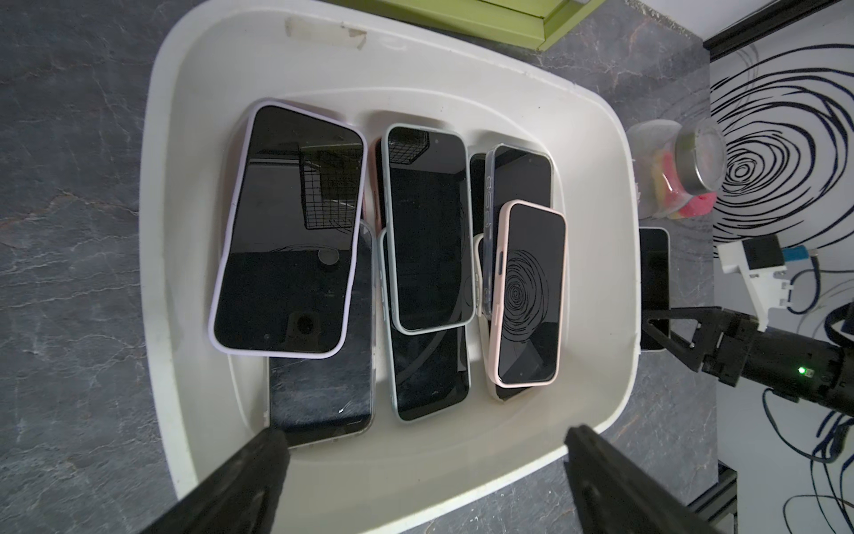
Seen from the wrist camera, the off-white storage box at x=157, y=231 is offset from the fingertips by 11.3 centimeters to the left.
The gripper's remaining advance to be level with the off-white storage box at x=157, y=231 is 5.7 centimeters.
